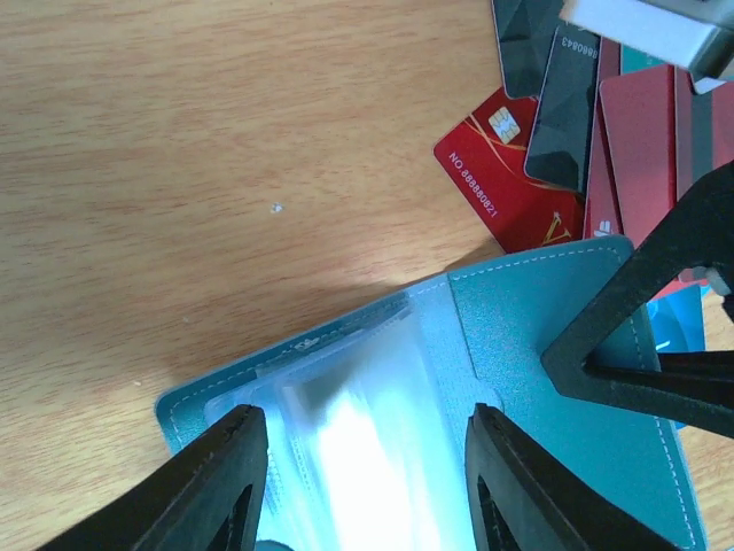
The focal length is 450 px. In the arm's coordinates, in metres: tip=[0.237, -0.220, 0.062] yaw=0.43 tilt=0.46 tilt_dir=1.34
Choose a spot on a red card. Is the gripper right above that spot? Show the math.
Red card: at (525, 215)
Going straight down, the gripper lands at: (328, 374)
Error right in the image ≈ 0.074 m
Error up in the image ≈ 0.049 m
Image right, in the arm's axes = (cos(yaw), sin(yaw)) = (cos(0.43), sin(0.43)) = (0.909, 0.417)
Image up, in the arm's axes = (-sin(yaw), cos(yaw)) = (-0.417, 0.909)
Move = error right · image right + error up · image up = 0.074 · (0.909, 0.417) + 0.049 · (-0.417, 0.909) = (0.047, 0.075) m
Goal = tip + move = (0.237, -0.220) + (0.047, 0.075) = (0.284, -0.145) m
Distance to move = √(0.047² + 0.075²) = 0.089 m
Lined up (within 0.02 m)? 0.089 ≥ 0.02, so no
